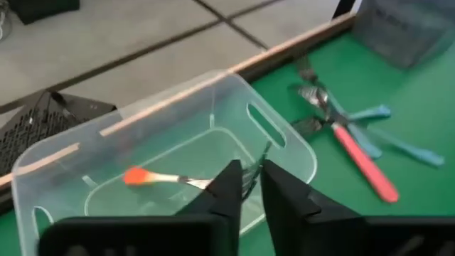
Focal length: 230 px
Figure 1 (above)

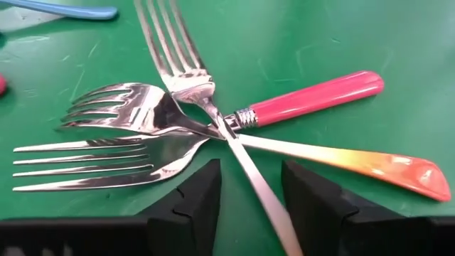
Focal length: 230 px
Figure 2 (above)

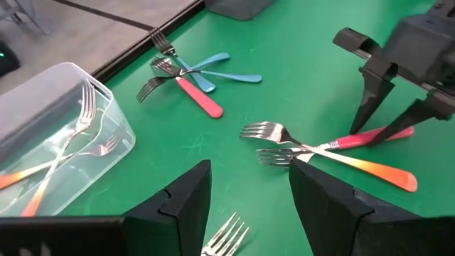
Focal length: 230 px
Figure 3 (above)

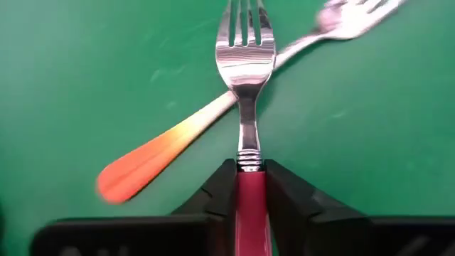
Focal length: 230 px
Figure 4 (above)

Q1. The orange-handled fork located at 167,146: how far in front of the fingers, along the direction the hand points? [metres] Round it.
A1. 0.01 m.

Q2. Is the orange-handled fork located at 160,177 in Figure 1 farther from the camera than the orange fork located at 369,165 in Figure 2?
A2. Yes.

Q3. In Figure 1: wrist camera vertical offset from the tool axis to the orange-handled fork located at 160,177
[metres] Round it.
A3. Down: 0.07 m.

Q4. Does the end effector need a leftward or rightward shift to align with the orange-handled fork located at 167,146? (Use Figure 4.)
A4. Left.

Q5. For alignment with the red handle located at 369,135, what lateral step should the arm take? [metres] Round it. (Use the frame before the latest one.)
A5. Right: 0.16 m.

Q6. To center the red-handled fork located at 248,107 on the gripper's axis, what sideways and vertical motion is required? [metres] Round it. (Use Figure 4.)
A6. Left: 0.00 m, up: 0.03 m.

